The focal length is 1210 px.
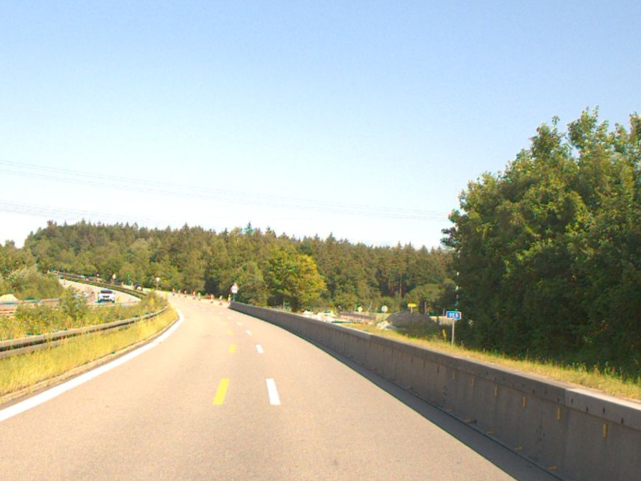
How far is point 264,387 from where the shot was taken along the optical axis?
21.1 m

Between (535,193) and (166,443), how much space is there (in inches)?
1508

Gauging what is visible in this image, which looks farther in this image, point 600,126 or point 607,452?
point 600,126

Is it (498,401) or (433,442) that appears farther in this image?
(498,401)

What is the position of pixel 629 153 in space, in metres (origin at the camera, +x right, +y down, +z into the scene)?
(11.88, -3.17, 46.98)

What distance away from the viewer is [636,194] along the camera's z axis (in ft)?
134

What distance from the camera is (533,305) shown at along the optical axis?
170 feet

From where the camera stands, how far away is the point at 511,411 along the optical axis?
1346 cm

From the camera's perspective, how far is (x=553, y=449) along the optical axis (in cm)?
1147

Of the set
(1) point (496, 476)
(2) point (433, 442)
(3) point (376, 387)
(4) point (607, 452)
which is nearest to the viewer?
(4) point (607, 452)

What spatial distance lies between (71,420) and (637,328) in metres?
25.2

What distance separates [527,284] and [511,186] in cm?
700

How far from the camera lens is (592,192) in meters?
47.3

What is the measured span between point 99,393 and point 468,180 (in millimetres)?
48157

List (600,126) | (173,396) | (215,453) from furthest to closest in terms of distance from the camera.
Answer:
1. (600,126)
2. (173,396)
3. (215,453)

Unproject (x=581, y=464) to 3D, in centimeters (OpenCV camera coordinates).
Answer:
(229, 187, 1057)

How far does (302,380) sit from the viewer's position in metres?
23.4

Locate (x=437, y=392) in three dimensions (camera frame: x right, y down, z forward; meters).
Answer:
(1.82, 2.27, 18.91)

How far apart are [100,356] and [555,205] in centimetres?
2298

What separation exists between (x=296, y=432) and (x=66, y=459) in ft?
11.1

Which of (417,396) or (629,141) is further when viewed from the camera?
(629,141)

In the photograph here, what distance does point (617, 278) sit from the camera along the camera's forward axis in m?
39.9

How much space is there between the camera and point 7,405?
17.3 metres
